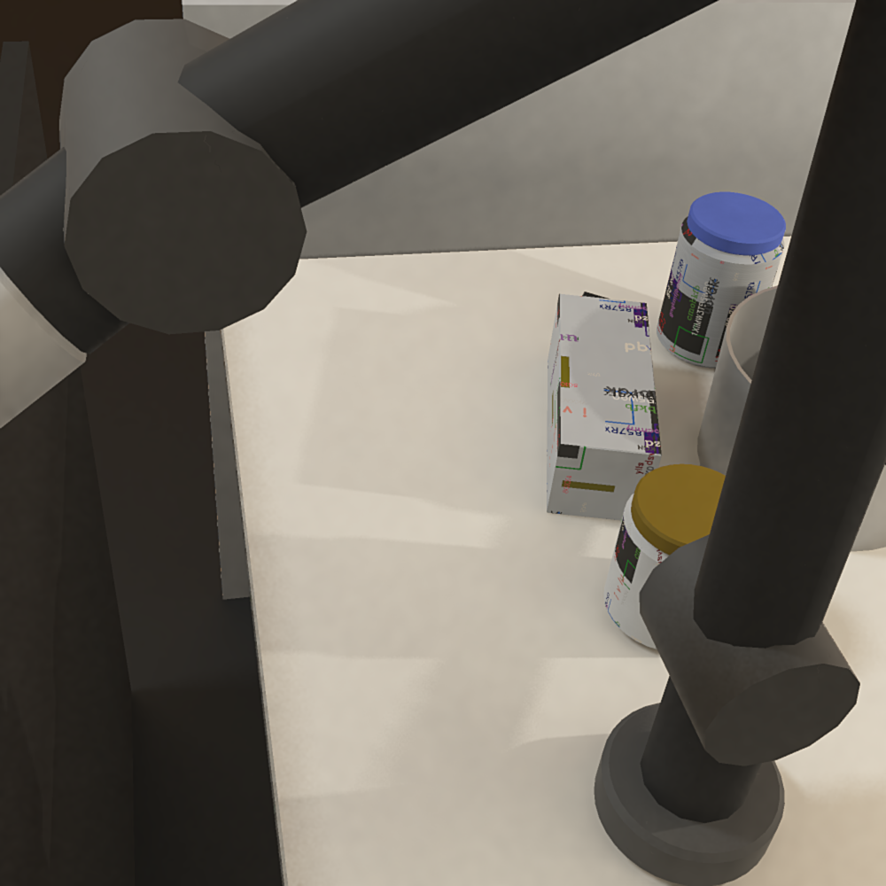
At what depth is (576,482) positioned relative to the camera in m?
0.90

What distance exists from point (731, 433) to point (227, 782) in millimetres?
859

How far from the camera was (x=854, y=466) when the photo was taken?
0.51 m

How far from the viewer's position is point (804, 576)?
552mm

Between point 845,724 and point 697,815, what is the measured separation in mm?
165

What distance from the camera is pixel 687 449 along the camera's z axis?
0.99 meters

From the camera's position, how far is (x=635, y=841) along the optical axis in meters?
0.69

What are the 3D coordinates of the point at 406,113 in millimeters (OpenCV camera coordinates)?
(-12, -111, 404)

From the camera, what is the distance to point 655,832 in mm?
689

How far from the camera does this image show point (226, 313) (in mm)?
451

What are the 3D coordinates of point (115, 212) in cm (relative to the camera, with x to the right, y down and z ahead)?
(-11.3, -8.0, 41.2)

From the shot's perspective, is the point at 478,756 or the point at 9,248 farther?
the point at 478,756

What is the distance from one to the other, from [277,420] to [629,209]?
0.59m

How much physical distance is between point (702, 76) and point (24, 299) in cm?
102.6

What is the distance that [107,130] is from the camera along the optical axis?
408 mm

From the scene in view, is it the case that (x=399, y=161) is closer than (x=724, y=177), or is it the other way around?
(x=399, y=161)

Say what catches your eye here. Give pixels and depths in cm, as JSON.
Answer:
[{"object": "box", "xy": [599, 407], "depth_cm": 91.3}]

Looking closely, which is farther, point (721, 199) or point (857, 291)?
point (721, 199)
